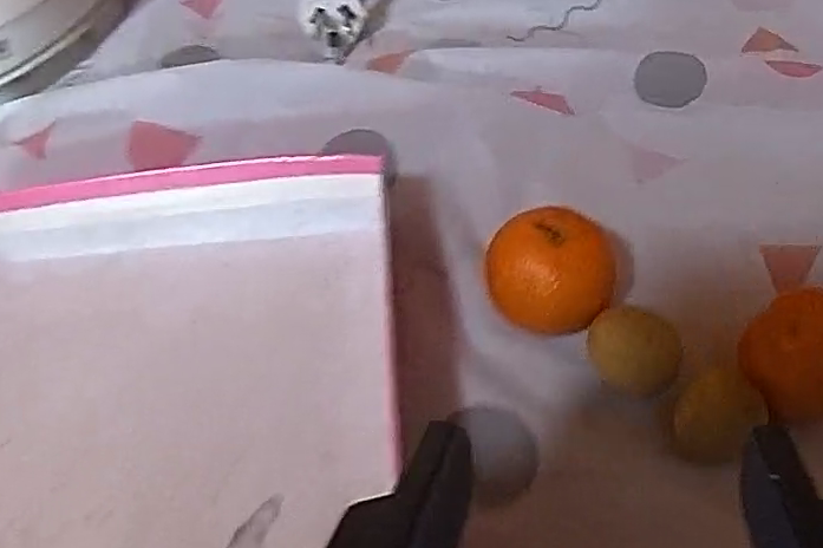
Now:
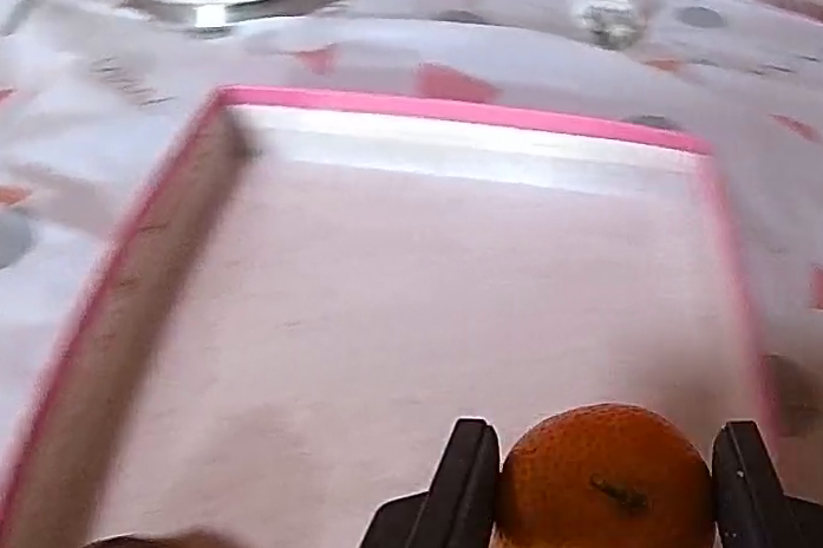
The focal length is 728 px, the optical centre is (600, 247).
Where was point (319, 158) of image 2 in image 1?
[32, 256]
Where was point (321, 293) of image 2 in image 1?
[27, 407]
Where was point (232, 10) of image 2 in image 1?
out of view
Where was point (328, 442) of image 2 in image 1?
out of view
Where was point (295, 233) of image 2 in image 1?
[9, 344]
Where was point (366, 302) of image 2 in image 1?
[63, 411]
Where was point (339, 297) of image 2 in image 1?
[41, 408]
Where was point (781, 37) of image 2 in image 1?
out of view
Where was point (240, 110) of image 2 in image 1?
out of view
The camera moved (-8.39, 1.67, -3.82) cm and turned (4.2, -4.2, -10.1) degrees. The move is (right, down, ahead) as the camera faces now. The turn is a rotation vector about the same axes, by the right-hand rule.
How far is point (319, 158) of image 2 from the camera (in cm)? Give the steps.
In image 1: (32, 256)
Lens distortion: too large to triangulate
Depth ≈ 25.9 cm
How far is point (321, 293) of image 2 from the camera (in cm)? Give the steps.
In image 1: (27, 407)
Lens distortion: too large to triangulate
Depth ≈ 21.7 cm
